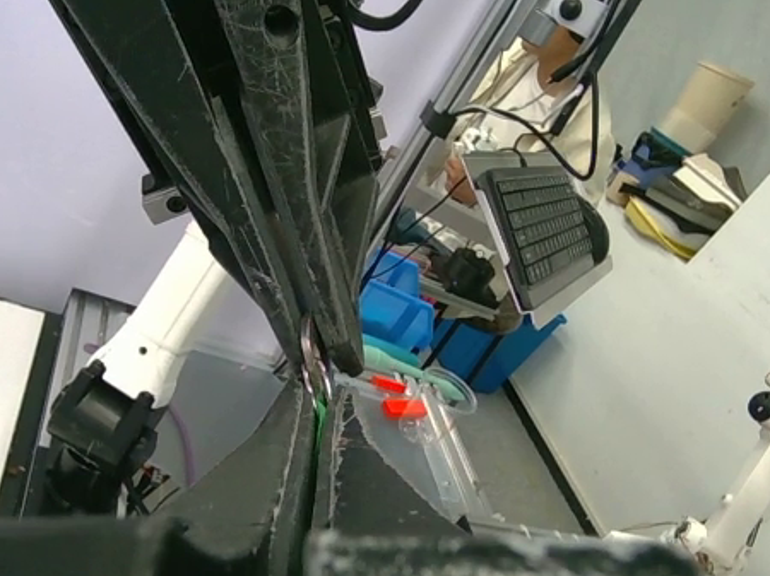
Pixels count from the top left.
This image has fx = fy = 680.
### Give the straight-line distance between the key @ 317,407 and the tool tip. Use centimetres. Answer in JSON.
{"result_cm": 2}

